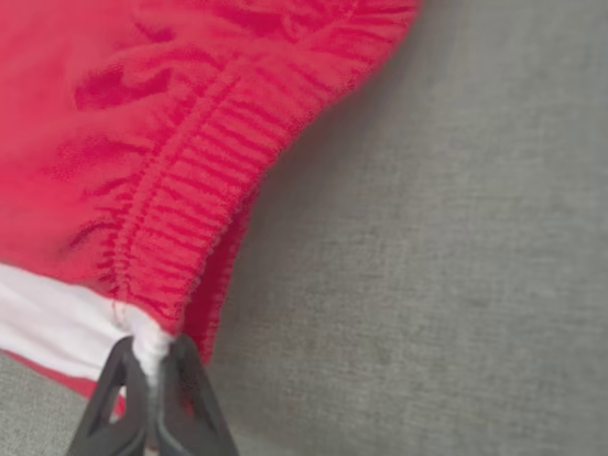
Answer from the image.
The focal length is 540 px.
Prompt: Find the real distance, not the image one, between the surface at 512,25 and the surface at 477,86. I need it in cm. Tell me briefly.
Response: Going straight from the surface at 512,25 to the surface at 477,86 covers 1.6 cm.

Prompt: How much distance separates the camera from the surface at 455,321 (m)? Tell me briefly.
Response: Relative to the camera, the surface at 455,321 sits at a depth of 0.122 m.

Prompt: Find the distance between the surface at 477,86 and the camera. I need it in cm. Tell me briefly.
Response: From the viewpoint of this photo, the surface at 477,86 is 14.0 cm away.

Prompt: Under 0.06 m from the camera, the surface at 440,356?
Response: no

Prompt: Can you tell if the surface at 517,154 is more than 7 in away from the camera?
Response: no

